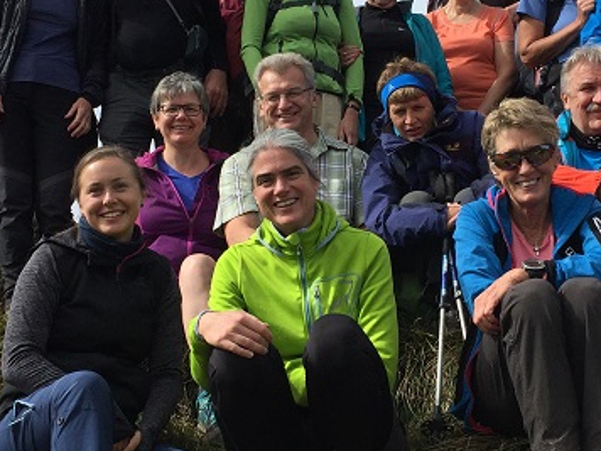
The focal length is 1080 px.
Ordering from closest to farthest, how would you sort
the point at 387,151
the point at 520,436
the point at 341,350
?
the point at 341,350, the point at 520,436, the point at 387,151

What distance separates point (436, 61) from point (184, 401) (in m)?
2.87

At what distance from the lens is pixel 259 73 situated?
592 centimetres

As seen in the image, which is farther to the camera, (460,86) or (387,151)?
(460,86)

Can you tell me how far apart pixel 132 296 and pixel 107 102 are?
2.61 metres

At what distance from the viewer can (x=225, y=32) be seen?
7333 millimetres

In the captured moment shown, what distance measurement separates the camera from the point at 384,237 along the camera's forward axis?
18.2ft

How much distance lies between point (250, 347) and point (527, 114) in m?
1.52

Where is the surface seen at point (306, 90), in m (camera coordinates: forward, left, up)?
(5.78, -0.03, 0.73)

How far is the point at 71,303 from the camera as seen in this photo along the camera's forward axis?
4.54m

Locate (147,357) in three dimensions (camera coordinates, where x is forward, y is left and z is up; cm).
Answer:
(473, 66, -57)

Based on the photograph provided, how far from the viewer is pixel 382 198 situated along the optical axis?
572cm

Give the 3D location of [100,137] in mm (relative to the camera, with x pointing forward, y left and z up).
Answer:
(6917, 1284, 565)

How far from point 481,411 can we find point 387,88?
2.12m

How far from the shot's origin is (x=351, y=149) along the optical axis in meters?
6.16

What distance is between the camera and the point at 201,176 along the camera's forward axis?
5.93 m

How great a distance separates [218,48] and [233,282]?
3206 mm

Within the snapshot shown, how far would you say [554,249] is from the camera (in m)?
4.51

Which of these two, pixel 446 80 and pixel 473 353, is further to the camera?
pixel 446 80

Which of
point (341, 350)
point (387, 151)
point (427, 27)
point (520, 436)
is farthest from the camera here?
point (427, 27)

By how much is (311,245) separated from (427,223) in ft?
3.77

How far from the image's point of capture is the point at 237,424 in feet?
13.3

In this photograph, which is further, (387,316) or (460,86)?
(460,86)
